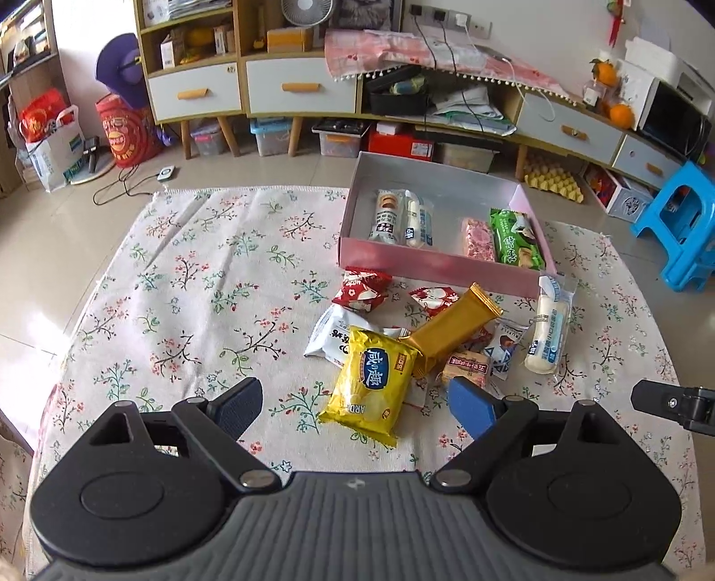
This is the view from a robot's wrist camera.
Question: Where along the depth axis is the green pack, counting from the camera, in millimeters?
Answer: 358

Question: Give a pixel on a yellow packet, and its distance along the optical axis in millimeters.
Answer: x=373, y=380, 255 mm

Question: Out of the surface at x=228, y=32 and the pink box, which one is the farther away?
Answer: surface at x=228, y=32

